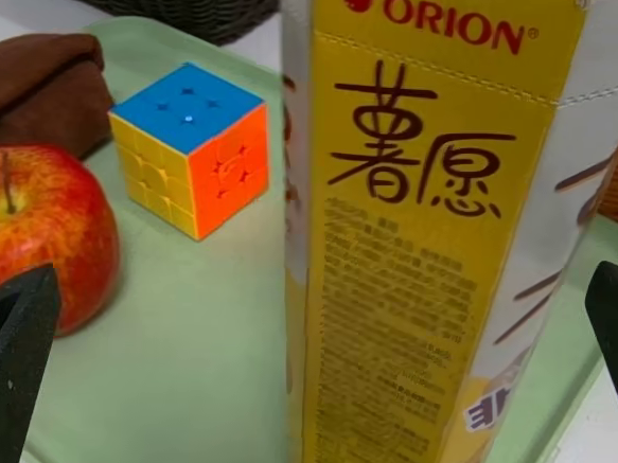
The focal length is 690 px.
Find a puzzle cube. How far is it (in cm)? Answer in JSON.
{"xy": [188, 126], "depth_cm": 32.1}
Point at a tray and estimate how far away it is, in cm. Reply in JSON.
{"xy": [155, 444], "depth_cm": 28.1}
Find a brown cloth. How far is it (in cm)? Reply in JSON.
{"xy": [23, 94], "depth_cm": 34.7}
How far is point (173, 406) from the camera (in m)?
0.292
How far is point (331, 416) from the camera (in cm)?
18.5
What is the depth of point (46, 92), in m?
0.354
